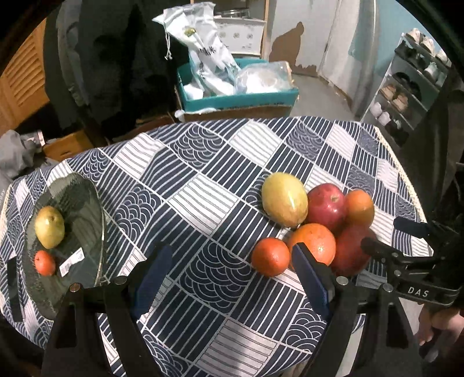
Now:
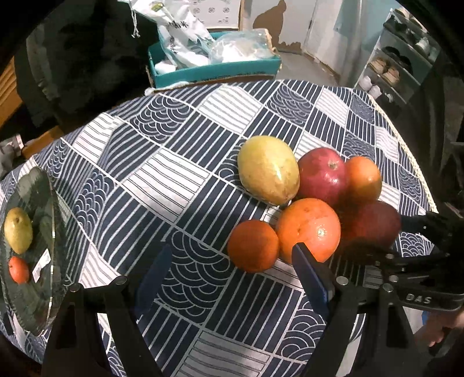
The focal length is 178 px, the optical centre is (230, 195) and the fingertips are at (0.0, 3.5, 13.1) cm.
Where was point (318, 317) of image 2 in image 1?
[316, 316]
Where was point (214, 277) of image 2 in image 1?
[239, 279]
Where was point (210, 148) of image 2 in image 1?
[238, 177]
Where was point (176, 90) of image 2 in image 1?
[210, 121]
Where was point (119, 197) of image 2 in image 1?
[165, 212]
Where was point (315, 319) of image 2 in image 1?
[313, 317]
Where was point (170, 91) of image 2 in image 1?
[204, 120]
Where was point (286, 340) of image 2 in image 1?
[290, 331]
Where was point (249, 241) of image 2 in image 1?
[267, 252]
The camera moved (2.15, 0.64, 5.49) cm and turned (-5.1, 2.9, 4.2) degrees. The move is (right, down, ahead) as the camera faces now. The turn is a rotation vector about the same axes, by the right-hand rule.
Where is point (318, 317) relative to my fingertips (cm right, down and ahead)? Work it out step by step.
In image 1: (316, 316)
Lens distortion: large, but it mostly cancels out here
With the camera's turn undone = (316, 316) rotated by (5.1, -2.9, -4.2) degrees = (308, 286)
Shift in y = 286 - 317 = -31 px
Pixels from centre = 286 - 195 = 91 px
Depth = (focal length · move down - pixels from centre · move ahead) / shift = (178 · 0.64 - 91 · 5.49) / (-31) = (113.92 - 499.59) / (-31) = -385.67 / (-31) = 12.4 cm
Right of the camera ≈ 8.3 cm
Down from the camera ≈ 11.6 cm
From the fingertips = (right, down, depth) - fingertips = (8.3, 11.6, 12.4) - (0.0, 3.5, 13.1) = (8.3, 8.1, -0.7) cm
If I closed now, would that point be between the fingertips? no
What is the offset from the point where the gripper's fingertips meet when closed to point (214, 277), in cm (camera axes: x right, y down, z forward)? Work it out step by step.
In image 1: (239, 279)
Lens distortion: too large to triangulate
Depth by eye ≈ 15.3 cm
Right of the camera ≈ -1.5 cm
Down from the camera ≈ 7.6 cm
From the fingertips = (right, down, depth) - fingertips = (-1.5, 7.6, 15.3) - (0.0, 3.5, 13.1) = (-1.5, 4.1, 2.2) cm
If I closed now, would that point be between the fingertips? no
